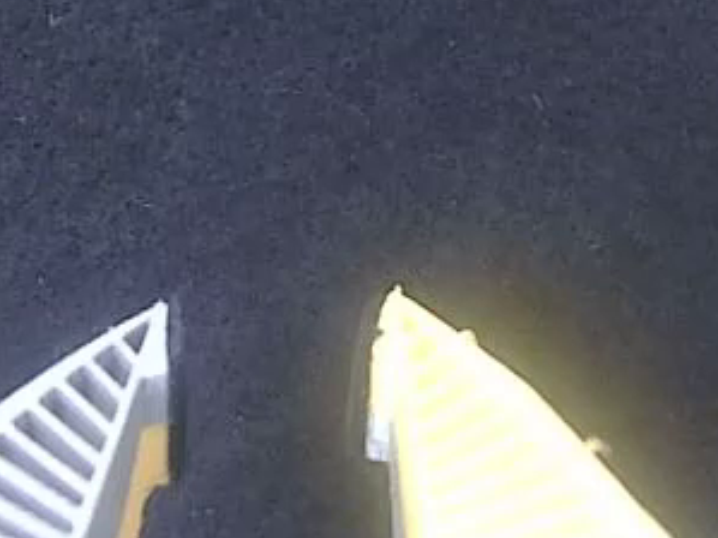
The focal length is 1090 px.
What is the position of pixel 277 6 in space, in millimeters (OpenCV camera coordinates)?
(-14, -44, 181)

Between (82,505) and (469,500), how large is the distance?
0.111 ft

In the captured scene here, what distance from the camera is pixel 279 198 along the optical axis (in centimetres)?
17.4

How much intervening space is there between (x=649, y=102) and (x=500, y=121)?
0.026m

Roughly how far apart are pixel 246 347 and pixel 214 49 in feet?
0.163

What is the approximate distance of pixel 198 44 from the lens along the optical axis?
177 millimetres

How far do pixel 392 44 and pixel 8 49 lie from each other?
0.063 metres

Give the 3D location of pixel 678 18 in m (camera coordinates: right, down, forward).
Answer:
(0.055, -0.044, 0.190)

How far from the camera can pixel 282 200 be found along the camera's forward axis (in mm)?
174

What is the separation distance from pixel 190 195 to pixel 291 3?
38 millimetres

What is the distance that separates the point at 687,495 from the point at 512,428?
0.077 metres

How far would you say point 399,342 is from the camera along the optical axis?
12.4cm

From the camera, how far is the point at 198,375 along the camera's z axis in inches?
6.55

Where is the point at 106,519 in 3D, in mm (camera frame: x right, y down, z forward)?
(-22, 22, 96)

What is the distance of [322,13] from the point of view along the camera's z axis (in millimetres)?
182

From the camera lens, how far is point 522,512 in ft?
0.319

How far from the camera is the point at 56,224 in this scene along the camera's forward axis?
168 millimetres

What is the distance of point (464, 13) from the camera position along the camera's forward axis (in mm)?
185
